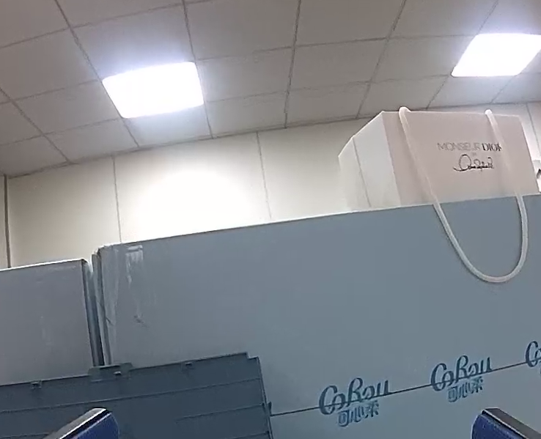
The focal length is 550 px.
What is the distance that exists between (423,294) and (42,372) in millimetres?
292

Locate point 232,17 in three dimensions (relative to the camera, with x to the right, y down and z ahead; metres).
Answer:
(-0.205, -1.076, 2.781)

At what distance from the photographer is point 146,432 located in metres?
0.321

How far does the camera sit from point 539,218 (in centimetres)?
42.5

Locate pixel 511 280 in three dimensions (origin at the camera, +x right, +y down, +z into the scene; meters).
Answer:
(0.192, 0.045, 0.406)

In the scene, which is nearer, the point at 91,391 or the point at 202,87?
the point at 91,391

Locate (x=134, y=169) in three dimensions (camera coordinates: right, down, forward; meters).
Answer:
(-1.063, -0.403, 4.209)

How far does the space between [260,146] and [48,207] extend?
5.734ft

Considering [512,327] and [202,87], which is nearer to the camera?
[512,327]

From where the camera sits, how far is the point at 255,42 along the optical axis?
3047 millimetres

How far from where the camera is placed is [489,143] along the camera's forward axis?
46.7cm

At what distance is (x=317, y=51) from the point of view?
3268 millimetres

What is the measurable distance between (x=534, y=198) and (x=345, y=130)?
3.945m

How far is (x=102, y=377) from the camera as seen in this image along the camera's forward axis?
1.127 ft

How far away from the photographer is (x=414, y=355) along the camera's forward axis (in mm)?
381

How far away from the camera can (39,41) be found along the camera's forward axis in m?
2.600

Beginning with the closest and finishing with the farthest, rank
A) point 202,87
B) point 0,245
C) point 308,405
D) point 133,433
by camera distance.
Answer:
1. point 133,433
2. point 308,405
3. point 202,87
4. point 0,245

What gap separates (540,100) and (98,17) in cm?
359.9

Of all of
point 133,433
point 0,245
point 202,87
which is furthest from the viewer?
point 0,245

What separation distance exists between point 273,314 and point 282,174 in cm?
383.7

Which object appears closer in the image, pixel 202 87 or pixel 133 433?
pixel 133 433

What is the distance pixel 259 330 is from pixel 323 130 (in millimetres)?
4027

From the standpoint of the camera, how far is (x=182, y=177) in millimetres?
4190
